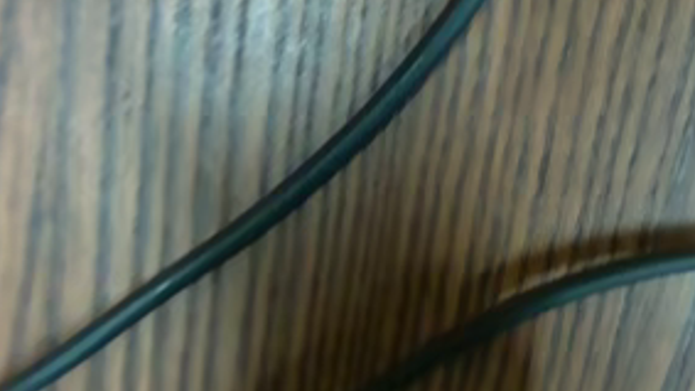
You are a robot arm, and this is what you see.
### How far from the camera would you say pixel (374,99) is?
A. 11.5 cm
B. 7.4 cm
A

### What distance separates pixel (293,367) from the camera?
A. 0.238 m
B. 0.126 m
B

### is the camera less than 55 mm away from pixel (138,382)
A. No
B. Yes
A

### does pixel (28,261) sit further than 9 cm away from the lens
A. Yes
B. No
A

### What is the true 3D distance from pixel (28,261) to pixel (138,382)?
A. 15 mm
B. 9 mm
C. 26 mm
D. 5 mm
C

